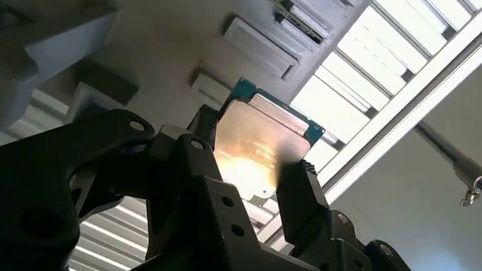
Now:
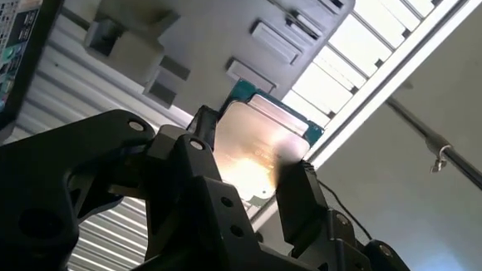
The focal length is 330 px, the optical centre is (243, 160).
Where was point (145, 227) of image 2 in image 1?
out of view
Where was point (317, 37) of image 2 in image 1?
[320, 40]
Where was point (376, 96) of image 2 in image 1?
[401, 121]
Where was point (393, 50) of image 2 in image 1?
[429, 57]
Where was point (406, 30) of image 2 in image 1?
[449, 28]
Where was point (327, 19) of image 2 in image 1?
[335, 13]
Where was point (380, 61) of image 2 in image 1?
[409, 73]
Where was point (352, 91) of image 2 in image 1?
[369, 114]
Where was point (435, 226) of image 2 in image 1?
[444, 239]
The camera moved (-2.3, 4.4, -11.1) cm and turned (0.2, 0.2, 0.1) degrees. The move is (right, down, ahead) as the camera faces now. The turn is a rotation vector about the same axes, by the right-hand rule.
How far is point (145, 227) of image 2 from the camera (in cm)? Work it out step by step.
Match in image 1: out of view, so can't triangulate
Depth by eye ≈ 50.0 cm
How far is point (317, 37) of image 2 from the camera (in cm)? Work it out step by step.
Match in image 1: (320, 40)
Lens distortion: small
With the camera's turn undone = (320, 40) rotated by (-0.2, -0.2, -0.1) degrees = (318, 41)
Parallax in y = 41 - 37 = 4 px, too small to triangulate
Depth by eye ≈ 34.6 cm
